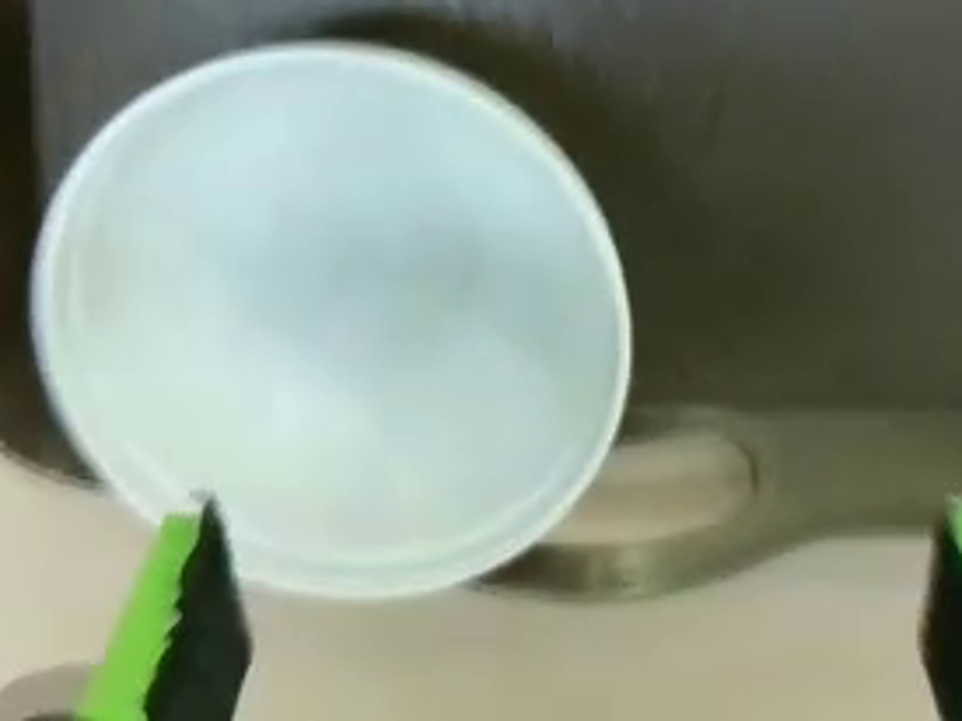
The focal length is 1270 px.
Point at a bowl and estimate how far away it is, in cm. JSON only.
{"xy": [330, 316], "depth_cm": 27.2}
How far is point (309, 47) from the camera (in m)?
0.244
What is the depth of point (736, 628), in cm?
31.5
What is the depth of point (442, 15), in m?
0.267
